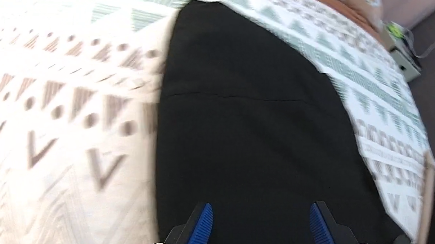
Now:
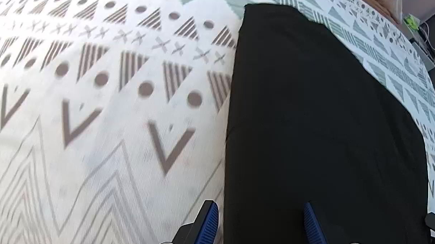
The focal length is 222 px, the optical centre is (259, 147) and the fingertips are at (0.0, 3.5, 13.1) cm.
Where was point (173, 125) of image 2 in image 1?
[110, 151]
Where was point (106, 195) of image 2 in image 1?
[58, 207]
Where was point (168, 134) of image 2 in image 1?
[105, 159]
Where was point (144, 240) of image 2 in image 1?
out of view
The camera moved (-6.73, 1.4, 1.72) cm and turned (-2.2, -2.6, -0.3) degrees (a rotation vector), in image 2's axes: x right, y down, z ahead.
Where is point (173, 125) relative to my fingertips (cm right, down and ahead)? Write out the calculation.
Match in image 1: (110, 151)
Lens distortion: too large to triangulate
Estimated depth ≈ 16.7 cm
Right of the camera ≈ -6.9 cm
Down from the camera ≈ -1.8 cm
Offset = (right, down, depth) - fingertips = (-6.9, -1.8, 16.7) - (0.0, 3.5, 13.1) = (-6.9, -5.3, 3.6) cm
Is that point where the fingertips would close? no
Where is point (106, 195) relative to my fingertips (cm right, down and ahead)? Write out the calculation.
Match in image 1: (58, 207)
Lens distortion: too large to triangulate
Estimated depth ≈ 12.1 cm
Right of the camera ≈ -10.3 cm
Down from the camera ≈ 3.2 cm
Offset = (right, down, depth) - fingertips = (-10.3, 3.2, 12.1) - (0.0, 3.5, 13.1) = (-10.3, -0.3, -1.0) cm
Is that point where the fingertips would close? no
